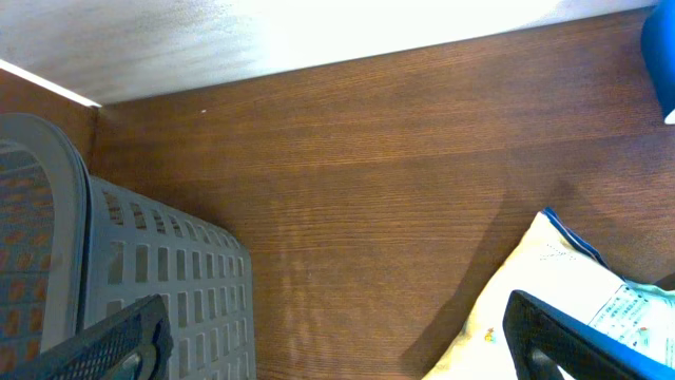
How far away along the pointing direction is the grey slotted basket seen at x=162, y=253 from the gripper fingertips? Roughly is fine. ~0.16 m
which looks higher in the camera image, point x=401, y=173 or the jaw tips point x=401, y=173
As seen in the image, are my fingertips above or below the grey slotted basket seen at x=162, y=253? below
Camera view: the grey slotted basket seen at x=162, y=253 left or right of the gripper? left
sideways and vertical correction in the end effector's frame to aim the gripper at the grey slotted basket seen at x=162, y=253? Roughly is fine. left: 0.15 m, down: 0.10 m
